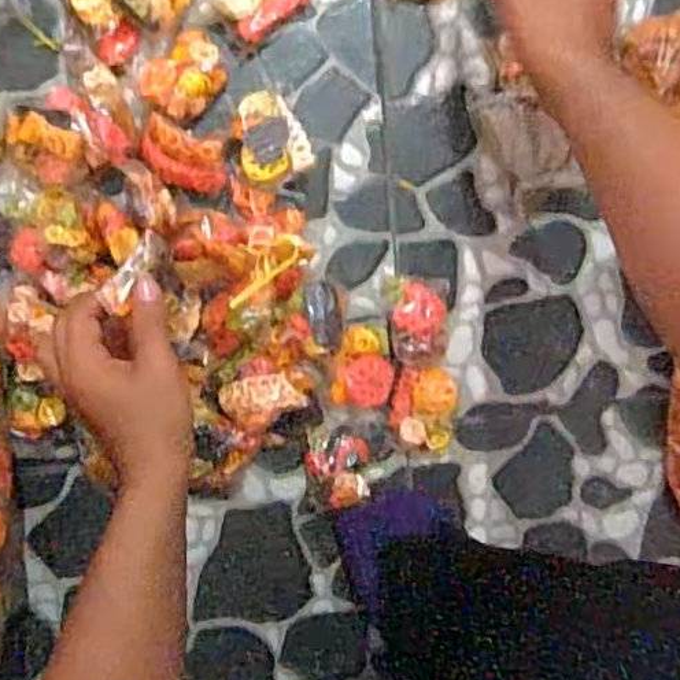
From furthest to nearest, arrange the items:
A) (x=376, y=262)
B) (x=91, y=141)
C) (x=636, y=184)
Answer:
(x=376, y=262), (x=91, y=141), (x=636, y=184)

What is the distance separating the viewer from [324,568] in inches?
26.49

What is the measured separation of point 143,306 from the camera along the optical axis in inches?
19.69

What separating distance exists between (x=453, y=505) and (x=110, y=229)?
1.203ft

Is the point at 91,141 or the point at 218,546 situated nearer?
the point at 91,141

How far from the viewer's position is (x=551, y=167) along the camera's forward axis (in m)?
0.62

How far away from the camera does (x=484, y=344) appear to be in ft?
2.21

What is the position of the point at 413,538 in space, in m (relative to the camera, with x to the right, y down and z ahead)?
(0.063, 0.171, 0.671)

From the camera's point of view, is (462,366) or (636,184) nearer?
(636,184)

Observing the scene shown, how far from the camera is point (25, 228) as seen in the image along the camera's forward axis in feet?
1.92

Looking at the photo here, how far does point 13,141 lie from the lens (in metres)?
0.58

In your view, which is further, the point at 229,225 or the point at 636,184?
the point at 229,225

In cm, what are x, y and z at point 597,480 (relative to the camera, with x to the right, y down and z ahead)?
(22.8, 12.5, 69.4)

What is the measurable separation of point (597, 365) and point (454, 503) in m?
0.17

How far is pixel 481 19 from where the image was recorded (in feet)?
2.10

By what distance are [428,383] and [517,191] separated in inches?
6.85

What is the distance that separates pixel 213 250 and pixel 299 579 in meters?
0.30

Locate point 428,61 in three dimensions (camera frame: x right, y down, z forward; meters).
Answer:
(0.074, -0.233, 0.644)

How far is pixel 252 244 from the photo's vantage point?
0.60 meters

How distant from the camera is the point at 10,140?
0.58 metres

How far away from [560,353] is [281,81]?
33.3cm

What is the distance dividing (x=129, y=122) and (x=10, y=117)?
0.09 metres

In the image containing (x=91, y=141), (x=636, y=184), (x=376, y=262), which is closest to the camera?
(x=636, y=184)
